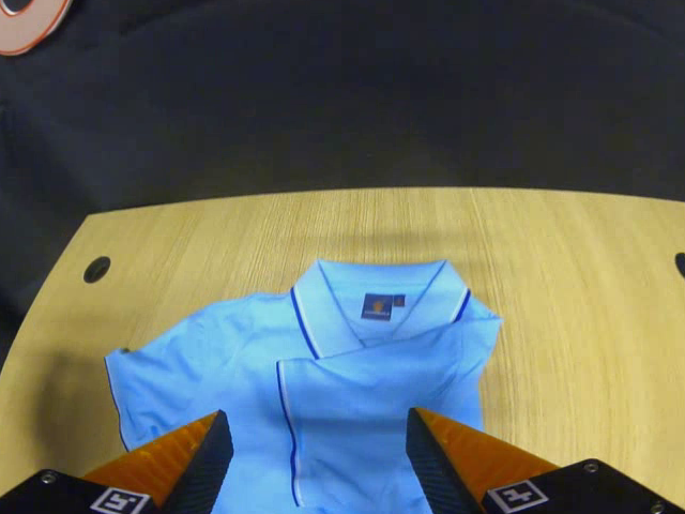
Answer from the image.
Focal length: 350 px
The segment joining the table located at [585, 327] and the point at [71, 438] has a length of 586 millimeters.
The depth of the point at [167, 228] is 474 millimeters.
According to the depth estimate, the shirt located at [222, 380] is 297 millimeters from the camera.
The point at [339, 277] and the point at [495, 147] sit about 250 millimeters from each other.
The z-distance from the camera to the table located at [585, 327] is 280 millimeters.
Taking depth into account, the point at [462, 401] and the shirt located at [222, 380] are 223 millimeters apart.
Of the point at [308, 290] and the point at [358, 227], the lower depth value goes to the point at [308, 290].
